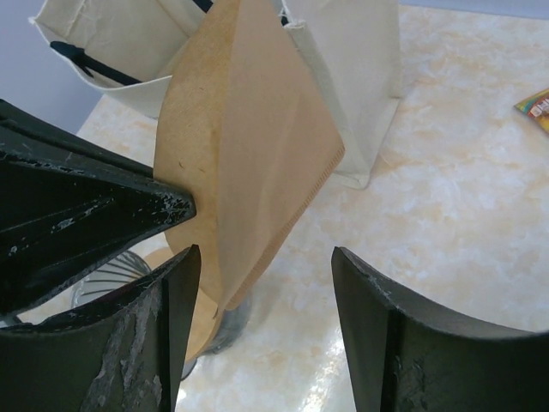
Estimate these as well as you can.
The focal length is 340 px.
Please say if the brown paper coffee filter at (204, 326) is on the left or right of the tool. Tell me briefly.
Hmm, left.
How far does the hand have to reach forward to get level with the candy packet at (534, 106)? A rough figure will do. Tell me briefly.
Approximately 10 inches.
Could you estimate how far the brown paper coffee filter at (204, 326) is from the camera? A rough figure will do. Tell me briefly.
Close to 13 inches.
What's the fingertip-to-target distance if the target is the tan paper coffee filter at (249, 139)? A rough figure will do. Tell me briefly.
About 2 inches from the tan paper coffee filter at (249, 139).
I need to line up with the candy packet at (534, 106). How far sideways? A rough figure will do. Tell me briefly.
From here, 12 inches to the right.
